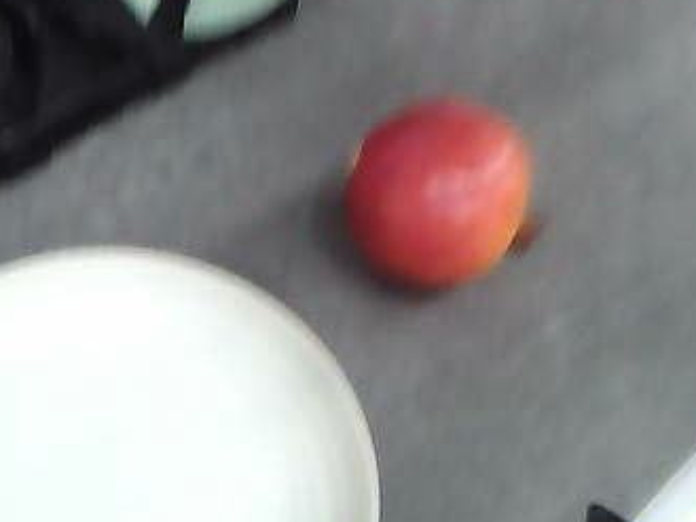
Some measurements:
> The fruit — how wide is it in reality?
3.1 in.
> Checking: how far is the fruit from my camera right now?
16.0 in.
